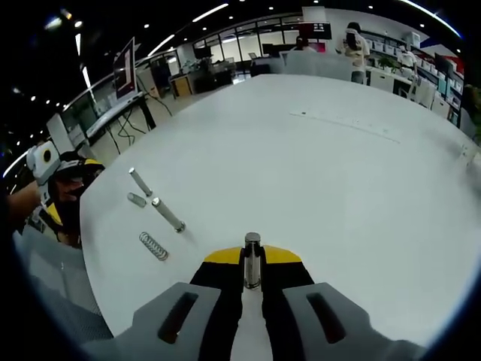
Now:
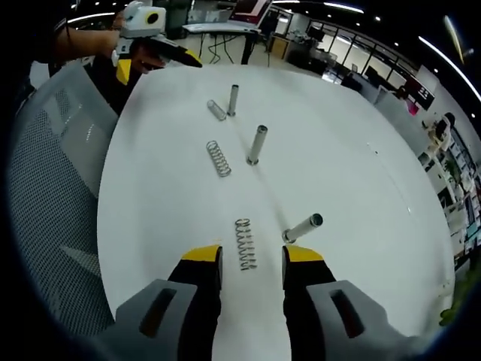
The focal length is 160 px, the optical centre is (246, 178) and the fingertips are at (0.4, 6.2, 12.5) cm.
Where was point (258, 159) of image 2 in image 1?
[183, 223]
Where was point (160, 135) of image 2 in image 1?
[111, 250]
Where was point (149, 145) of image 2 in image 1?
[109, 263]
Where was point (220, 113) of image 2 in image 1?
[140, 201]
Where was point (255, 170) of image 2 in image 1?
[185, 235]
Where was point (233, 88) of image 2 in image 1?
[132, 175]
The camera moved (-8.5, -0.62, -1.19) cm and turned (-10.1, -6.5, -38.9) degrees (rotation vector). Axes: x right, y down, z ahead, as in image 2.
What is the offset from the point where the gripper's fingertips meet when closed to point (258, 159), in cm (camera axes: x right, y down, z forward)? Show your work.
Same point in image 1: (183, 223)
Lens distortion: too large to triangulate
Depth ≈ 21.9 cm
Right of the camera ≈ 1.5 cm
Down from the camera ≈ -2.7 cm
From the fingertips = (right, down, depth) − fingertips = (1.5, -2.7, 21.9) − (0.4, 6.2, 12.5) = (1.1, -8.9, 9.4) cm
Between the fingers? no
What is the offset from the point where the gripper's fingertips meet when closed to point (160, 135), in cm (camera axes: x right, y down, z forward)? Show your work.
Same point in image 1: (111, 250)
Lens distortion: too large to triangulate
Depth ≈ 21.2 cm
Right of the camera ≈ -13.2 cm
Down from the camera ≈ -6.6 cm
From the fingertips = (right, down, depth) − fingertips = (-13.2, -6.6, 21.2) − (0.4, 6.2, 12.5) = (-13.6, -12.8, 8.7) cm
Between the fingers? no
